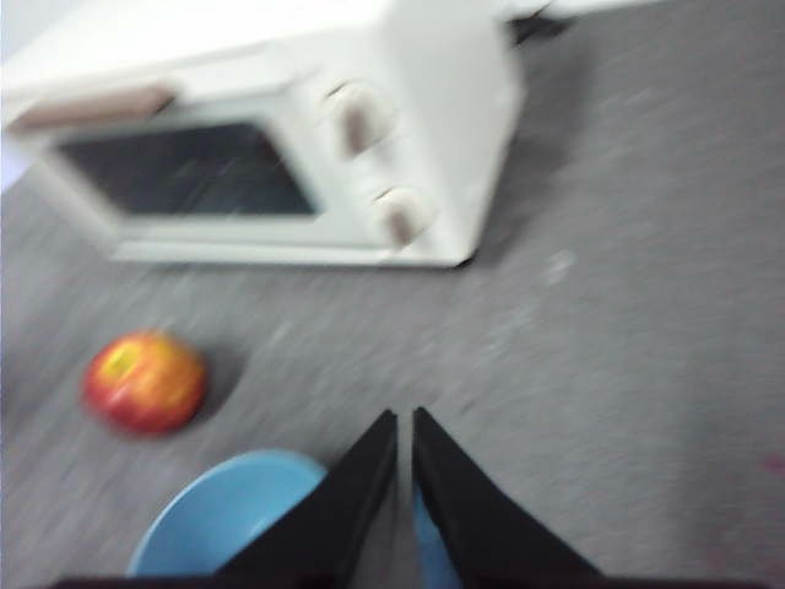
Prompt: The blue bowl @ 241,496: offset from the fingertips, in the hand frame?
1. 92 millimeters to the right, 149 millimeters up, 147 millimeters forward 2. 92 millimeters to the left, 149 millimeters up, 147 millimeters forward 3. 92 millimeters to the right, 149 millimeters down, 147 millimeters forward 4. 92 millimeters to the left, 149 millimeters down, 147 millimeters forward
Response: 4. 92 millimeters to the left, 149 millimeters down, 147 millimeters forward

Prompt: side-to-side offset of the apple @ 145,383 from fingertips
1. 170 millimeters to the right 2. 170 millimeters to the left
Response: 2. 170 millimeters to the left

Prompt: Distance the end effector must still advance to draw even with the apple @ 145,383?
1. 216 millimeters 2. 323 millimeters
Response: 1. 216 millimeters

Prompt: Would you say the knob @ 405,217 is less than 150 millimeters from the gripper's fingertips?
1. Yes 2. No
Response: 2. No

